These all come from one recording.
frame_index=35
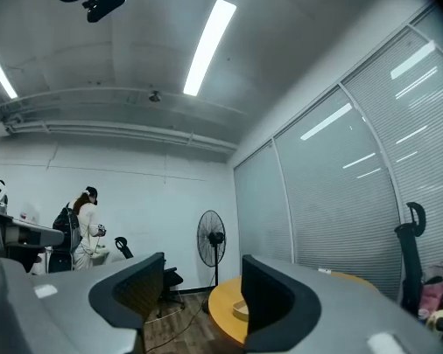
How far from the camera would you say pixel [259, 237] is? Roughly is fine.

I'd estimate 1.7 m.

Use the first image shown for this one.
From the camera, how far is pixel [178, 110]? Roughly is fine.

Its depth is about 2.2 m.

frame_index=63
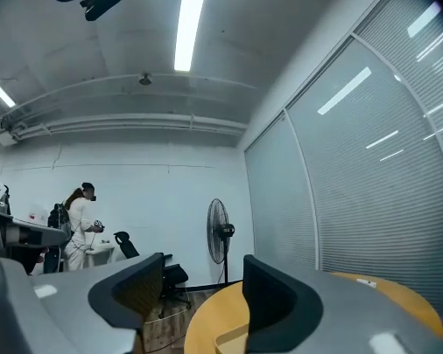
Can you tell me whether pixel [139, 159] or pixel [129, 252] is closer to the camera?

pixel [129, 252]

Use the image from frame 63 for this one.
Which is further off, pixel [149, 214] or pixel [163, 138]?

pixel [163, 138]

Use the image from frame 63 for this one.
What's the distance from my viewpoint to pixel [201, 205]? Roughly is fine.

2.0 m or so.

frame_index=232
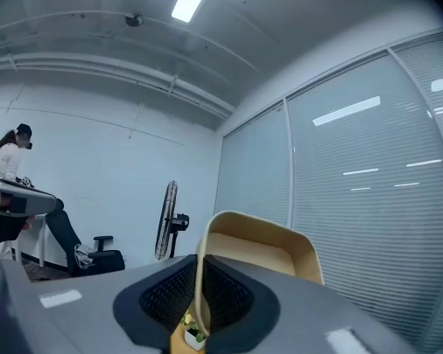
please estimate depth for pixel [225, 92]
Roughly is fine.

I'd estimate 2.2 m.

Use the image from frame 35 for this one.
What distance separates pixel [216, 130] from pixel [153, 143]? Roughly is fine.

That's roughly 1.3 m.

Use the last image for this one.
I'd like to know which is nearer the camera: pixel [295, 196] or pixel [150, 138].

That's pixel [295, 196].

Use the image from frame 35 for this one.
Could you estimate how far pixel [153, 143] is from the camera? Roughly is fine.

Around 2.4 m.

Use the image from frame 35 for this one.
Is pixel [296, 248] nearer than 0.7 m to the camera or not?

Nope

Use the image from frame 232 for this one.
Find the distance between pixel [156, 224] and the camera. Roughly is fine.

About 1.5 m.

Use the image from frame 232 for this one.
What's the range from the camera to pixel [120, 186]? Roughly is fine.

Roughly 1.3 m from the viewpoint.

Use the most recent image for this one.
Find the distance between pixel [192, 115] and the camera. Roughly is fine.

Pixel [192, 115] sits about 2.1 m away.

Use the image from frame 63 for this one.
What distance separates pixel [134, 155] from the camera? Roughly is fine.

It's roughly 2.0 m from the lens.

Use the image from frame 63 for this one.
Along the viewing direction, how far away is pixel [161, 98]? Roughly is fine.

2.2 m.

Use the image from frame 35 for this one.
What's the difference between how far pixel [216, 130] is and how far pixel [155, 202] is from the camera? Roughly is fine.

By about 0.8 m.

